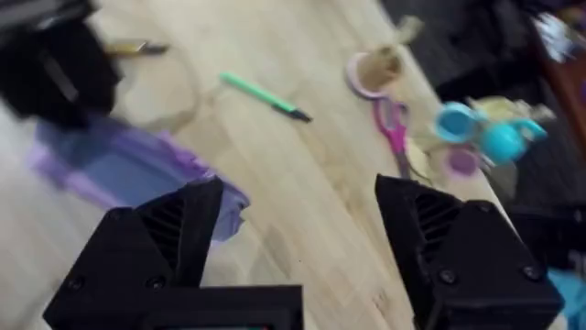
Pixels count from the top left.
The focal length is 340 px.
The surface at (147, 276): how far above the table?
12.9 in
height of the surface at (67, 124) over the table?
3.3 in
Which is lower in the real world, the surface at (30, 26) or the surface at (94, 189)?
the surface at (94, 189)
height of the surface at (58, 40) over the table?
6.0 in
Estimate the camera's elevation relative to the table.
16.8 in
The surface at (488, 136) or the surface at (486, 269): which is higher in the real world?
the surface at (486, 269)
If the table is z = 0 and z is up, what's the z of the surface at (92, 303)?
13.0 in
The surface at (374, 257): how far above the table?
0.0 in
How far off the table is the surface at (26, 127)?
0.0 in
